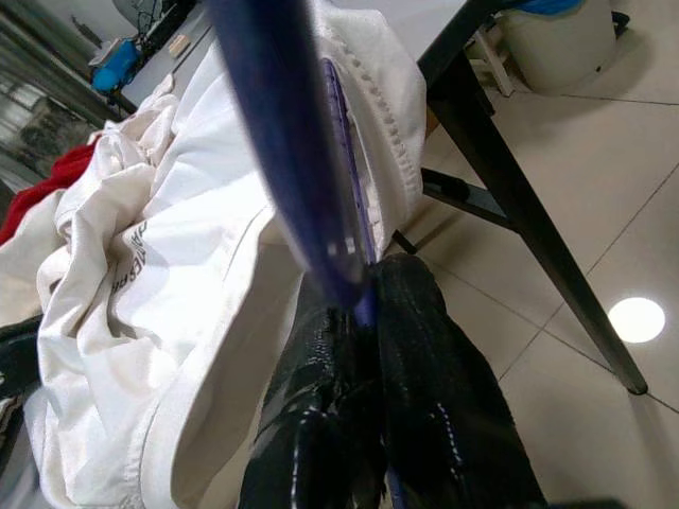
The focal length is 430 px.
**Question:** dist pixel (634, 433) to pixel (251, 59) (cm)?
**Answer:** I'd say 84.8 cm.

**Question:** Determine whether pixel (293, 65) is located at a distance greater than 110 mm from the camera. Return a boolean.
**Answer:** false

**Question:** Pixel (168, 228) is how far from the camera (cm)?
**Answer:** Somewhere near 25.0 cm.

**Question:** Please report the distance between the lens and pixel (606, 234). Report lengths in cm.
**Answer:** Depth: 85.3 cm.

